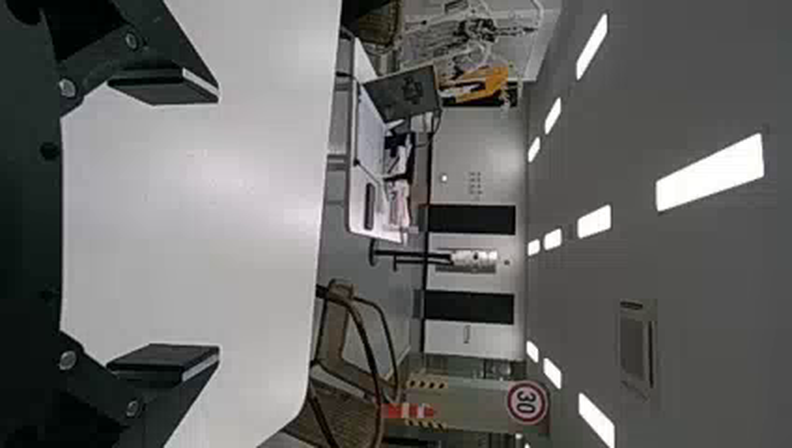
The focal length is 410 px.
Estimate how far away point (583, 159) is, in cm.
575.3
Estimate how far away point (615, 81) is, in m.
4.680
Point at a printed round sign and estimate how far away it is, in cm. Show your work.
Position in the image: (525, 398)
Edge pixels: (507, 403), (548, 403)
Size in the image = 548 - 507 = 41 px
True size ≈ 44.8 cm
Distance = focal length · true size / size in the image = 410 · 44.8 / 41 = 448.0 cm
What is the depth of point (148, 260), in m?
0.315
